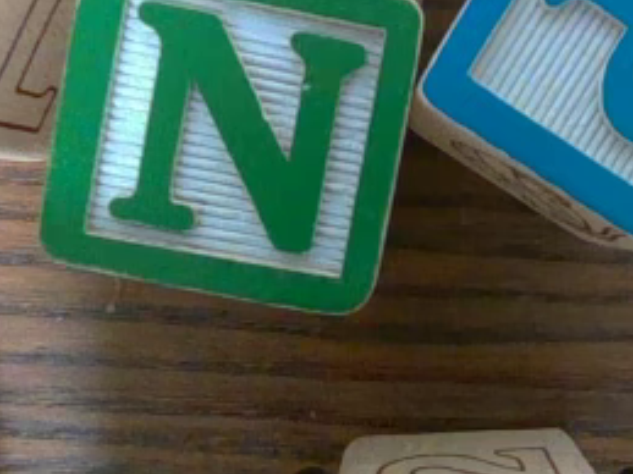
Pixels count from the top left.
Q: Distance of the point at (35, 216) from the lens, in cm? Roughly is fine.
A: 11 cm
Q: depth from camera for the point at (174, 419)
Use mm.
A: 105 mm
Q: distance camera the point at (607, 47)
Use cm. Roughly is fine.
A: 7 cm
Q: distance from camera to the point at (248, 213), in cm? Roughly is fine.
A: 7 cm
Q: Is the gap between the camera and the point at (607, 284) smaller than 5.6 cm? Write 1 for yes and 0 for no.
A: 0
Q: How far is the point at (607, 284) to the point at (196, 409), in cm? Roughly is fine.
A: 6 cm
